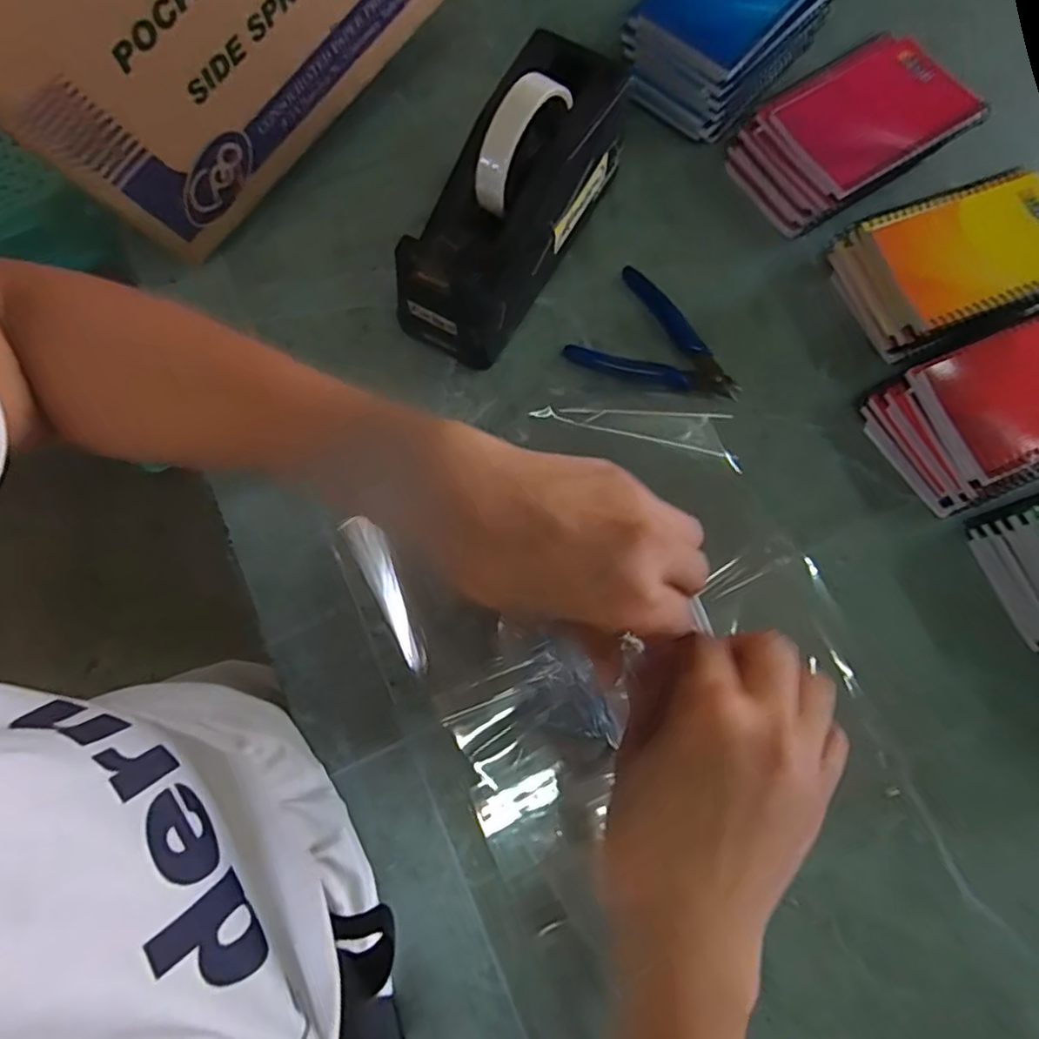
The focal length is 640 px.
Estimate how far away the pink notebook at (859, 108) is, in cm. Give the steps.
Opposite edges: (798, 166), (951, 74)
Real span across the line of sight ≈ 13.4 cm
Span in pixels = √((951 − 798)² + (166 − 74)²) = 179 px
Depth = focal length × real span / span in pixels = 640 × 13.4 / 179 = 47.9 cm
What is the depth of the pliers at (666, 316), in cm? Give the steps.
Opposite edges: (562, 349), (737, 391)
Real span across the line of sight ≈ 13.3 cm
Span in pixels = √((737 − 562)² + (391 − 349)²) = 180 px
Depth = focal length × real span / span in pixels = 640 × 13.3 / 180 = 47.3 cm
